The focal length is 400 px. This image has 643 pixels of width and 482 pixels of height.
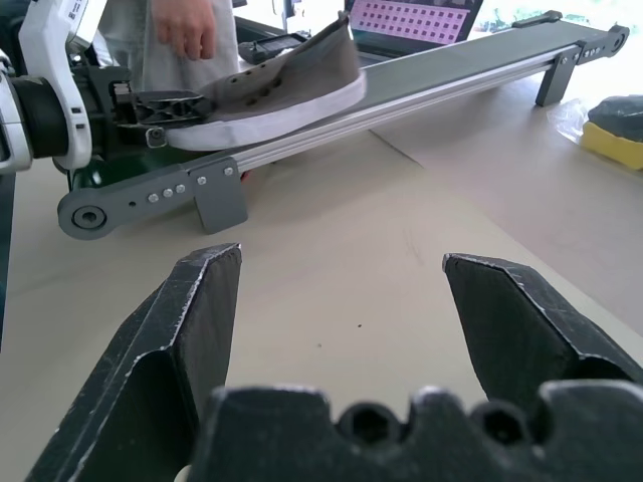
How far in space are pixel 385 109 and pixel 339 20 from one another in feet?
0.305

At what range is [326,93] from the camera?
1.075ft

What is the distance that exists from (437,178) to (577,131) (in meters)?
0.183

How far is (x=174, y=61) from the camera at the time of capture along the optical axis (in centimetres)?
55.0

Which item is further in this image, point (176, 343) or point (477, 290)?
point (477, 290)

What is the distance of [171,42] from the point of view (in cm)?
52.7

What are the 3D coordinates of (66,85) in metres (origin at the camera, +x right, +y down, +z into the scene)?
(-0.149, -0.091, 0.233)

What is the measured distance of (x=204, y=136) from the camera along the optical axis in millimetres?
302

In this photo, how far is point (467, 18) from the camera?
794mm

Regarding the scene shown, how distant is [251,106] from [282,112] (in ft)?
0.092

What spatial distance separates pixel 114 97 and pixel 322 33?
0.553 ft

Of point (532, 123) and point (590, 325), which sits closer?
point (590, 325)

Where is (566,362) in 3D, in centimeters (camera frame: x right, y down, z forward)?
(3.8, 1.9, 6.0)

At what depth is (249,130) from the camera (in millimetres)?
312

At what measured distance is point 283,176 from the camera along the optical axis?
41.9 centimetres

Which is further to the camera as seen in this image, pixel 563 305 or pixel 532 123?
pixel 532 123

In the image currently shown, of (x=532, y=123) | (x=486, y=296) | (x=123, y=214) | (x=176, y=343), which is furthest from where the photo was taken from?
(x=532, y=123)

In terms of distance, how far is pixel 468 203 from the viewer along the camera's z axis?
14.82 inches

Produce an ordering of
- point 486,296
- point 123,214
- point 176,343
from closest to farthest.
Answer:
point 176,343 < point 486,296 < point 123,214

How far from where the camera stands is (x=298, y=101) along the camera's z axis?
12.76 inches

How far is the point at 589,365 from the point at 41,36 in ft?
0.949

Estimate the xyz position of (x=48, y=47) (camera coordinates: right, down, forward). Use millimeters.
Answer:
(-154, -110, 224)

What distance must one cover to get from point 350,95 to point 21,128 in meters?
0.233
